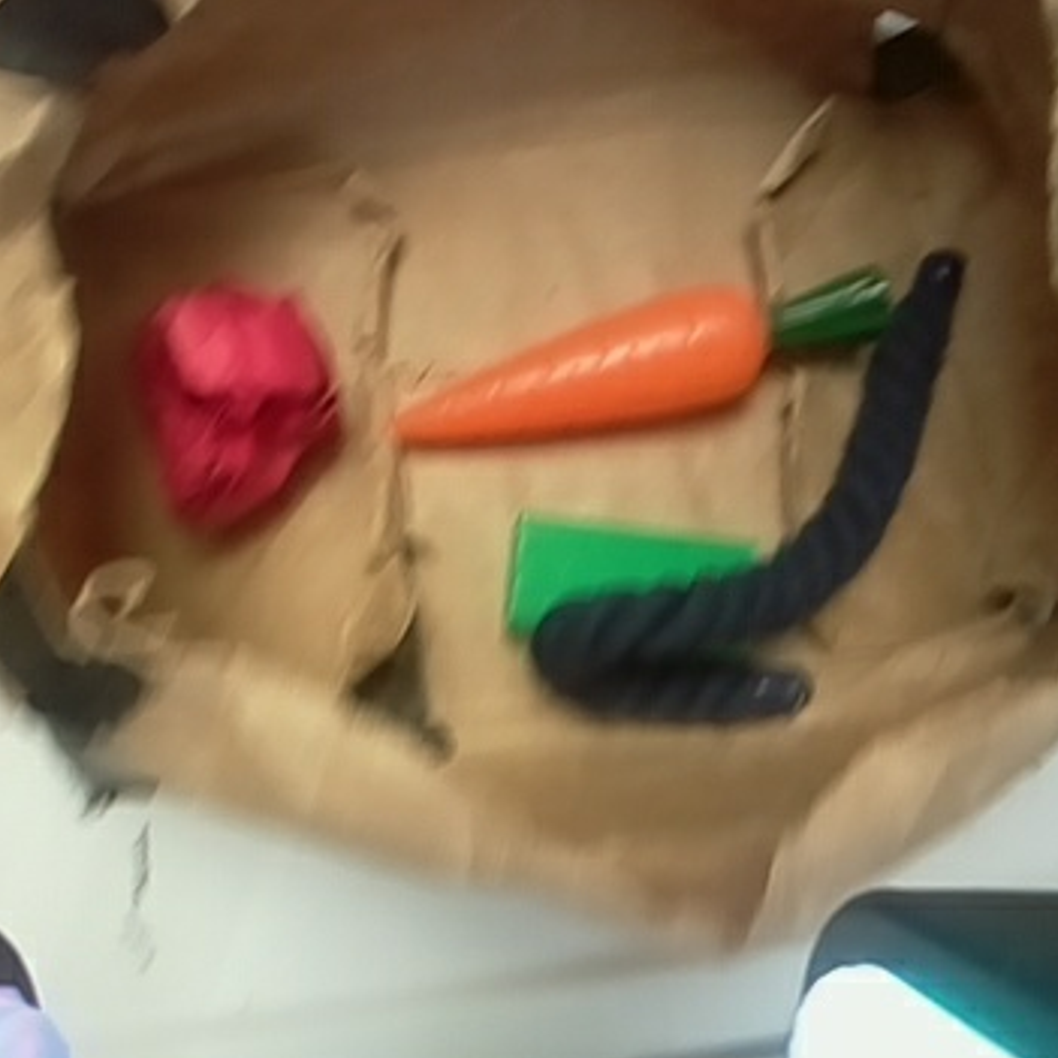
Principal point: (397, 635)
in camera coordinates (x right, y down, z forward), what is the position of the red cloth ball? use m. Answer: (-0.036, -0.059, 0.222)
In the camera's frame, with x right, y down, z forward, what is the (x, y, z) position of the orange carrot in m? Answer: (0.069, -0.070, 0.249)
